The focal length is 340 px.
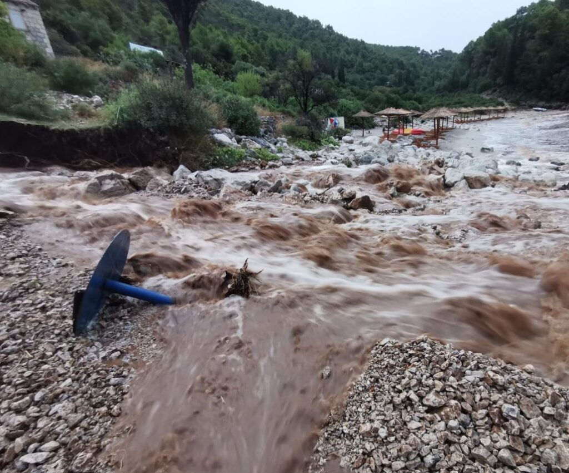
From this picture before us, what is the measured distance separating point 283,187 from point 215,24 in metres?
53.6

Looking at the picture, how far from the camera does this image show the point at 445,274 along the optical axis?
3.77 meters

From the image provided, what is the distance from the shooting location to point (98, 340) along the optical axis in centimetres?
251

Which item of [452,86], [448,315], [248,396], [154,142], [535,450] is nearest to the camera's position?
[535,450]

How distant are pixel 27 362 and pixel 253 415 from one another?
60.1 inches

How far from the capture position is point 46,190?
596 centimetres

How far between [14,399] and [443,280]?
3.68 m

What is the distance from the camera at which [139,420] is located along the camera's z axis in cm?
196

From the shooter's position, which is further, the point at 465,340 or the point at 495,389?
the point at 465,340

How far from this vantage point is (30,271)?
3.30m

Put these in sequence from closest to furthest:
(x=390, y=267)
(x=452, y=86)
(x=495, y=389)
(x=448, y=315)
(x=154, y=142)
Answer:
(x=495, y=389) → (x=448, y=315) → (x=390, y=267) → (x=154, y=142) → (x=452, y=86)

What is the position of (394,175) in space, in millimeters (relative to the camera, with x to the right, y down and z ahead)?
(2827, -1581, 8680)

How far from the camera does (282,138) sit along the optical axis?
14.3 metres

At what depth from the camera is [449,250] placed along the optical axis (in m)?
4.46

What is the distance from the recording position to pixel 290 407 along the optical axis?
2.06m

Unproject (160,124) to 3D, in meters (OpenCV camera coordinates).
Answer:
(-3.01, -2.71, 8.20)

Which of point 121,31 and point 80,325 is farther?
point 121,31

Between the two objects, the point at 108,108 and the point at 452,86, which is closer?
the point at 108,108

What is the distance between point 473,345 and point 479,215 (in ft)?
13.6

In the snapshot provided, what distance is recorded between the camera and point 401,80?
71.2 m

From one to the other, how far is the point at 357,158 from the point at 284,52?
41679 millimetres

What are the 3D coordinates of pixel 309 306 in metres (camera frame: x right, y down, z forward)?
(0.23, 0.64, 3.08)

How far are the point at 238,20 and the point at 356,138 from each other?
166 ft
